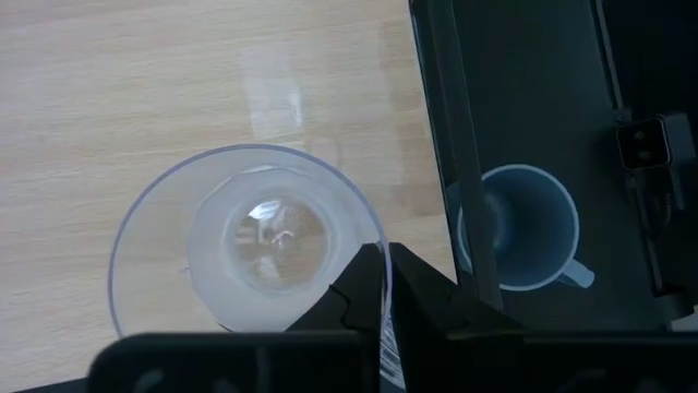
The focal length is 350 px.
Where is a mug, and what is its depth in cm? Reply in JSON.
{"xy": [534, 216], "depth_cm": 27.9}
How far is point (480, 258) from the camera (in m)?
0.148
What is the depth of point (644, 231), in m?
0.335
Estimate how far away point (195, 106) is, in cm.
16.9
